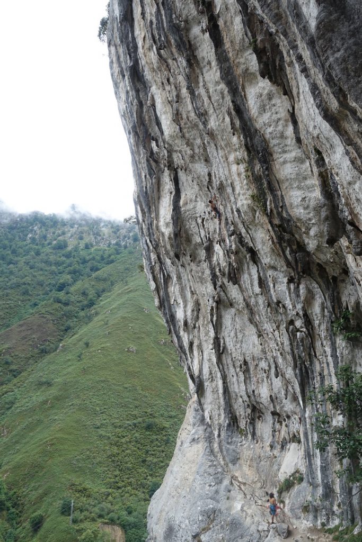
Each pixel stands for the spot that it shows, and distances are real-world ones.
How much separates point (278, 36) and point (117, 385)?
50.6m

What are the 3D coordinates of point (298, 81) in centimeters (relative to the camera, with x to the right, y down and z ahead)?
(275, -444, 917)

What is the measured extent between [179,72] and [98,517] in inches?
1402

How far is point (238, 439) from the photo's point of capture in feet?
65.5

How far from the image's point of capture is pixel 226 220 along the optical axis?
1547 cm

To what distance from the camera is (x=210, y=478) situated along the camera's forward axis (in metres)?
19.9

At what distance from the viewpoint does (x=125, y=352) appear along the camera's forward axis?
61.0 meters

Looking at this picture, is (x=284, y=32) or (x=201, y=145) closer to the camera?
(x=284, y=32)

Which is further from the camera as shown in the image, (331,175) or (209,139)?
(209,139)

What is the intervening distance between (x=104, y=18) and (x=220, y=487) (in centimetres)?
2974

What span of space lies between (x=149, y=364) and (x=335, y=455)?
4816cm

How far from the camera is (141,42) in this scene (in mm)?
15508

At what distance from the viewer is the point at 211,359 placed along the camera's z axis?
67.7 feet

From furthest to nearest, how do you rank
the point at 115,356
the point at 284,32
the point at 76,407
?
the point at 115,356 → the point at 76,407 → the point at 284,32

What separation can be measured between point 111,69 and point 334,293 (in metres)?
16.7

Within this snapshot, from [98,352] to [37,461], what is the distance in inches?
798

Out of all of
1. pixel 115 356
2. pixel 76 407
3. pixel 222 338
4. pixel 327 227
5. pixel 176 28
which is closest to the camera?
pixel 327 227

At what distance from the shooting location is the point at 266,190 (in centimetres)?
1205

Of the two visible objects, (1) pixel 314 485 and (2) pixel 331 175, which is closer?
(2) pixel 331 175

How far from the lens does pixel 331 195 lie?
1034 centimetres

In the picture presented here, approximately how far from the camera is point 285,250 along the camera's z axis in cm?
1295

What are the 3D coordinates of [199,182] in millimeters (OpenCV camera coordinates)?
(782, -3744, 16547)

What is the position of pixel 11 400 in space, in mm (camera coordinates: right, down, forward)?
(-23609, 18169, 54781)
